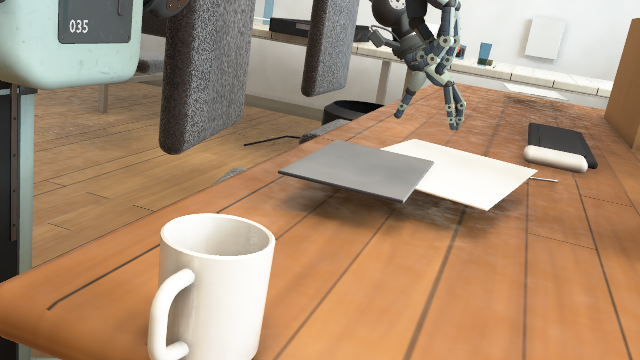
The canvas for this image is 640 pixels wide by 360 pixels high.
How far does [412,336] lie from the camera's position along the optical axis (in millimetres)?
500

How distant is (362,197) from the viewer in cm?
85.4

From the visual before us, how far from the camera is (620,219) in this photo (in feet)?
3.10

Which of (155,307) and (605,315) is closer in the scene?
(155,307)

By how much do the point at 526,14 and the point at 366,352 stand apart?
4880 mm

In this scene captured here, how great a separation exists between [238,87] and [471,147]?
599mm

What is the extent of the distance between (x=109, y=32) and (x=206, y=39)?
16.21 inches

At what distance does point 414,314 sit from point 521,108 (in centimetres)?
183.2

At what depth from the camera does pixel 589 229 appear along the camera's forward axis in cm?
86.8

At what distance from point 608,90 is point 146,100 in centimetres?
375.5

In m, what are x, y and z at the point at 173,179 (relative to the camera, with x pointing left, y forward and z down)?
(0.816, 3.290, -0.003)

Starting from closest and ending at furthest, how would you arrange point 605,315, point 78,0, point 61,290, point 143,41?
point 61,290
point 605,315
point 78,0
point 143,41

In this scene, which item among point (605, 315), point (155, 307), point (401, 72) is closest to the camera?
point (155, 307)

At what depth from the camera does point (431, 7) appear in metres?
5.04

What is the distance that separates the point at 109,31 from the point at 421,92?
1562 millimetres

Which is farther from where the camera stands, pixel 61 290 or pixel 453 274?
pixel 453 274

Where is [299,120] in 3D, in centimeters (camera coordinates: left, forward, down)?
(19.0, 547.2, -55.1)

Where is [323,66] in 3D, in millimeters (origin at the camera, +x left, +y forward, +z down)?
(-13, 2252, -433)

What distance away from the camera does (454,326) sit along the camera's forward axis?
0.53 metres

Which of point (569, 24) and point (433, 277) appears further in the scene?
point (569, 24)

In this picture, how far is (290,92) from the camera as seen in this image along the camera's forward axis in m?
5.64

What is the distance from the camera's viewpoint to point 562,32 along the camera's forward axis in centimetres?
471.1

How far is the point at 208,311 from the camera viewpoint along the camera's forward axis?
15.40 inches
